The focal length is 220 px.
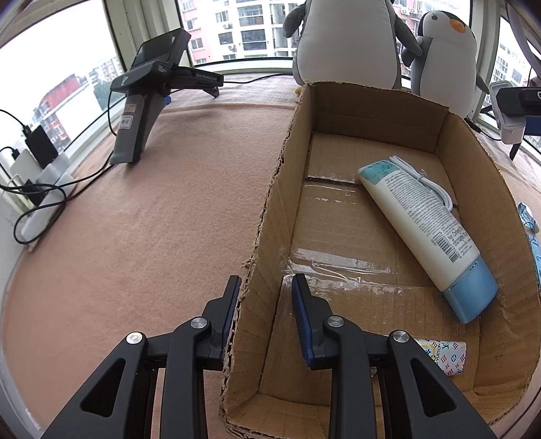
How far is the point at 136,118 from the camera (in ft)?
0.70

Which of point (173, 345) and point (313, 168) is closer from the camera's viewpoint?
point (173, 345)

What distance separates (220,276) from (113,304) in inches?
3.80

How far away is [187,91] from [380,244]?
0.46 meters

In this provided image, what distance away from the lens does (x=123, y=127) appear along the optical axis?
0.20 metres

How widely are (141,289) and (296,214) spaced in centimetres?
13.2

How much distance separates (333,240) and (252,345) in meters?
0.09

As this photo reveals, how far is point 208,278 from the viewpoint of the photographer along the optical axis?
14.1 cm

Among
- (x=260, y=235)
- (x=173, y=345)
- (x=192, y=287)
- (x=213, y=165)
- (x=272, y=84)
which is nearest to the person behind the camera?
(x=173, y=345)

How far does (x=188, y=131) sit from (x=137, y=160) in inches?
3.08

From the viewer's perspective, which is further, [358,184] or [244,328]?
[358,184]

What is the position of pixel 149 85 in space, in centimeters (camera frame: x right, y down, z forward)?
(-15.5, -17.4, 20.9)

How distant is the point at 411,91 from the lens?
0.924ft

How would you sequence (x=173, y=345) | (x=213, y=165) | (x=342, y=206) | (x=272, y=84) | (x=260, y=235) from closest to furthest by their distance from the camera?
1. (x=173, y=345)
2. (x=260, y=235)
3. (x=342, y=206)
4. (x=213, y=165)
5. (x=272, y=84)

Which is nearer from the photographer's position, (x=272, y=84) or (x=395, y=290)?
(x=395, y=290)

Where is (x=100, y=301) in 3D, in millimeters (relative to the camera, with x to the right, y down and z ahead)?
(-143, 67, 132)

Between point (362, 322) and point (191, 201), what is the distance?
16.4 centimetres

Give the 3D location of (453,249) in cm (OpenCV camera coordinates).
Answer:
(11.3, 1.7, 9.8)

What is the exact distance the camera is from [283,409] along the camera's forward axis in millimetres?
80

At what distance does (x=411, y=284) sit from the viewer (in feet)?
0.39

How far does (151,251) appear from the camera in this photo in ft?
0.51

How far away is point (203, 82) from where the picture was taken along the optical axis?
25.6cm

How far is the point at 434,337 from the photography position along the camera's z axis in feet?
0.31
